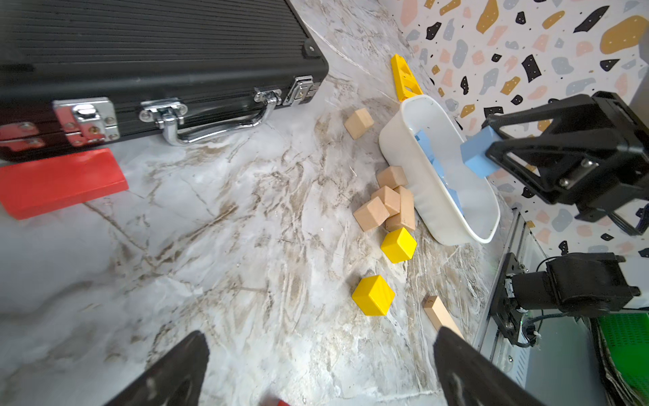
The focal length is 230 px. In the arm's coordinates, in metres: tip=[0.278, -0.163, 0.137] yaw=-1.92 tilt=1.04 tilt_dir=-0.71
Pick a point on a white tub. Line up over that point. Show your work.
White tub: at (454, 229)
Going straight down, the gripper lands at: (243, 337)
Offset right in the picture ≈ 0.281 m
Offset up in the picture ≈ 0.133 m
Picture right, in the arm's axes = (cos(yaw), sin(yaw)) = (cos(-1.92), sin(-1.92)) = (-0.342, -0.940)
Picture up, in the arm's axes = (-sin(yaw), cos(yaw)) = (0.940, -0.342)
Move = offset right * picture right + offset up * picture up = 0.281 * (-0.342, -0.940) + 0.133 * (0.940, -0.342) = (0.029, -0.310) m
New position = tip + move = (0.278, -0.163) + (0.029, -0.310) = (0.307, -0.473) m
Distance to move = sqrt(0.029^2 + (-0.310)^2) = 0.311 m
Already lined up (within 0.02 m)? 0.311 >= 0.02, so no
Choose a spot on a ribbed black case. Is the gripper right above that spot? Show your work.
Ribbed black case: at (203, 52)
Going straight down, the gripper lands at: (243, 337)
Offset right in the picture ≈ -0.081 m
Offset up in the picture ≈ 0.202 m
Picture right, in the arm's axes = (cos(yaw), sin(yaw)) = (cos(-1.92), sin(-1.92)) = (-0.342, -0.940)
Picture up, in the arm's axes = (-sin(yaw), cos(yaw)) = (0.940, -0.342)
Move = offset right * picture right + offset up * picture up = -0.081 * (-0.342, -0.940) + 0.202 * (0.940, -0.342) = (0.218, 0.007) m
New position = tip + move = (0.278, -0.163) + (0.218, 0.007) = (0.496, -0.156) m
Distance to move = sqrt(0.218^2 + 0.007^2) = 0.218 m
Lined up (within 0.02 m)? 0.218 >= 0.02, so no
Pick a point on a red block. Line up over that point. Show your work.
Red block: at (75, 183)
Going straight down, the gripper lands at: (243, 337)
Offset right in the picture ≈ -0.133 m
Offset up in the picture ≈ 0.090 m
Picture right, in the arm's axes = (cos(yaw), sin(yaw)) = (cos(-1.92), sin(-1.92)) = (-0.342, -0.940)
Picture up, in the arm's axes = (-sin(yaw), cos(yaw)) = (0.940, -0.342)
Move = offset right * picture right + offset up * picture up = -0.133 * (-0.342, -0.940) + 0.090 * (0.940, -0.342) = (0.130, 0.094) m
New position = tip + move = (0.278, -0.163) + (0.130, 0.094) = (0.408, -0.069) m
Distance to move = sqrt(0.130^2 + 0.094^2) = 0.160 m
Already lined up (within 0.02 m)? 0.160 >= 0.02, so no
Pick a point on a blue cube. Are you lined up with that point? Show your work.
Blue cube: at (474, 148)
Going straight down, the gripper lands at: (243, 337)
Offset right in the picture ≈ 0.172 m
Offset up in the picture ≈ 0.159 m
Picture right, in the arm's axes = (cos(yaw), sin(yaw)) = (cos(-1.92), sin(-1.92)) = (-0.342, -0.940)
Picture up, in the arm's axes = (-sin(yaw), cos(yaw)) = (0.940, -0.342)
Move = offset right * picture right + offset up * picture up = 0.172 * (-0.342, -0.940) + 0.159 * (0.940, -0.342) = (0.091, -0.216) m
New position = tip + move = (0.278, -0.163) + (0.091, -0.216) = (0.369, -0.379) m
Distance to move = sqrt(0.091^2 + (-0.216)^2) = 0.234 m
Lined up (within 0.02 m)? 0.234 >= 0.02, so no
